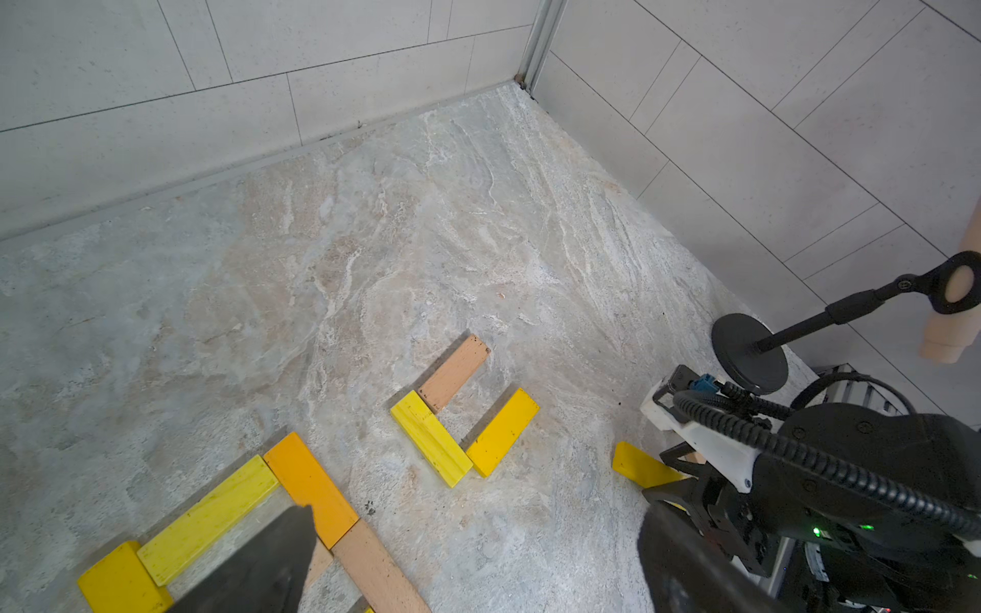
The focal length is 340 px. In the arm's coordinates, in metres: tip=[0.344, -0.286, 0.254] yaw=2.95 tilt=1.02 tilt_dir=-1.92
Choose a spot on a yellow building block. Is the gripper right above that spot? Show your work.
Yellow building block: pixel (414, 416)
Going straight down, the gripper lands at: (405, 528)
Offset right in the picture: about -0.002 m
Offset up in the picture: about 0.086 m
Picture right, in the arm's axes = (cos(yaw), sin(yaw)) = (cos(2.95), sin(2.95)) = (-0.982, 0.190)
Picture up, in the arm's axes = (-sin(yaw), cos(yaw)) = (-0.190, -0.982)
Move = offset right * picture right + offset up * picture up = -0.002 * (-0.982, 0.190) + 0.086 * (-0.190, -0.982) = (-0.014, -0.085) m
New position = tip + move = (0.344, -0.286) + (-0.014, -0.085) = (0.330, -0.371) m
Length of the move = sqrt((-0.014)^2 + (-0.085)^2) = 0.086 m
Lined up (within 0.02 m)? 0.086 >= 0.02, so no
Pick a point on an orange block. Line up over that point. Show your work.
Orange block: pixel (291, 461)
Going straight down, the gripper lands at: (405, 528)
Offset right in the picture: about -0.098 m
Offset up in the picture: about 0.045 m
Picture right, in the arm's axes = (cos(yaw), sin(yaw)) = (cos(2.95), sin(2.95)) = (-0.982, 0.190)
Picture up, in the arm's axes = (-sin(yaw), cos(yaw)) = (-0.190, -0.982)
Move = offset right * picture right + offset up * picture up = -0.098 * (-0.982, 0.190) + 0.045 * (-0.190, -0.982) = (0.088, -0.063) m
New position = tip + move = (0.344, -0.286) + (0.088, -0.063) = (0.432, -0.349) m
Length of the move = sqrt(0.088^2 + (-0.063)^2) = 0.108 m
Lined up before moving (within 0.02 m)? 0.108 >= 0.02, so no
